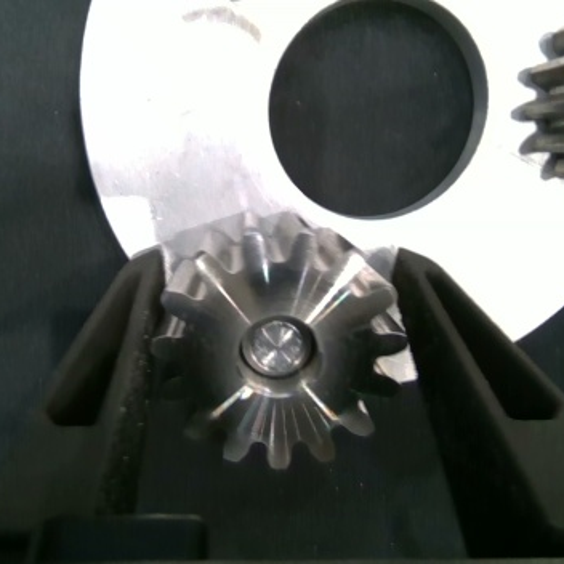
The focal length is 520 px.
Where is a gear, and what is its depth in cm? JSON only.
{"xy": [281, 329], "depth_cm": 10.1}
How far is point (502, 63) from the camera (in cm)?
11.7
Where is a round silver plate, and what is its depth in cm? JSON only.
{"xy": [181, 55], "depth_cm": 11.6}
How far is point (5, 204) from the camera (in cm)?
13.4
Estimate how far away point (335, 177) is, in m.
0.126
